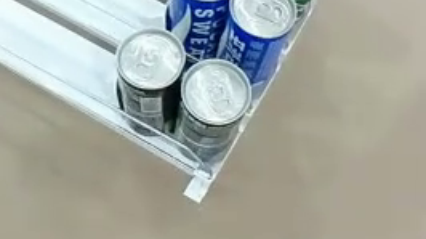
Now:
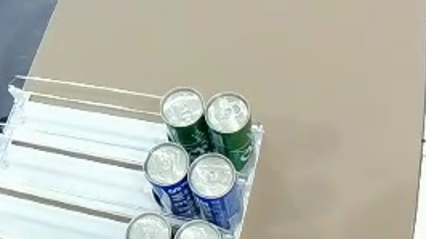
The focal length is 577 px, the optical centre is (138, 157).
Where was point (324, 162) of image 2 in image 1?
[376, 66]
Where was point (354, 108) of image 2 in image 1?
[425, 20]
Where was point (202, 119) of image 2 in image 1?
out of view
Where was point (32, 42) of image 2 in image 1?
out of view
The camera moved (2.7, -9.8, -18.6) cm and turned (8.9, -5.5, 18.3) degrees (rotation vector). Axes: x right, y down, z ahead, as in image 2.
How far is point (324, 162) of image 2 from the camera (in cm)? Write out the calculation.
Same point in image 1: (376, 66)
Lens distortion: too large to triangulate
Estimated depth ≈ 73.7 cm
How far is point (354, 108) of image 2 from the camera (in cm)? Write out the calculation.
Same point in image 1: (425, 20)
Lens distortion: too large to triangulate
Estimated depth ≈ 75.7 cm
